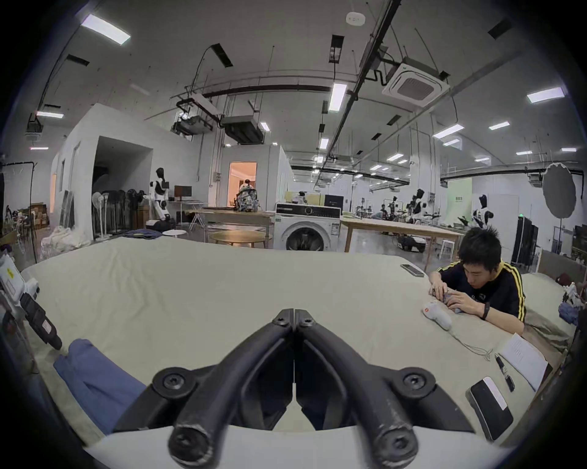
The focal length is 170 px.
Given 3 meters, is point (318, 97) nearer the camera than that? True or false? False
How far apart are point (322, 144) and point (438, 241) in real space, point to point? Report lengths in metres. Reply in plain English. I'd say 5.94 meters.
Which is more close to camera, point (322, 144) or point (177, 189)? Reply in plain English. Point (177, 189).
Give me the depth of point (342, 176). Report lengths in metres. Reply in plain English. Point (342, 176) sits about 7.80 meters away.
